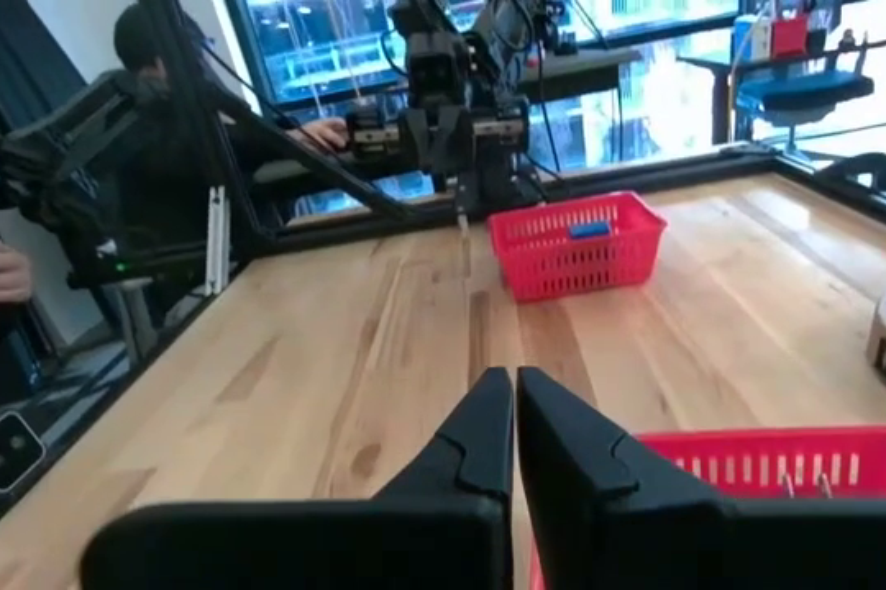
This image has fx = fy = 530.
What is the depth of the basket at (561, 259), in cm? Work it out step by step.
True size ≈ 14.1 cm
Edges: (500, 259), (662, 232)
Size in pixels = √((662 − 500)² + (259 − 232)²) = 164 px
Distance = focal length × true size ÷ size in pixels = 530 × 14.1 ÷ 164 = 45.6 cm
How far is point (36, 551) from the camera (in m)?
0.32
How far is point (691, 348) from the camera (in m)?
0.39
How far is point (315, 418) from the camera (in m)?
0.39
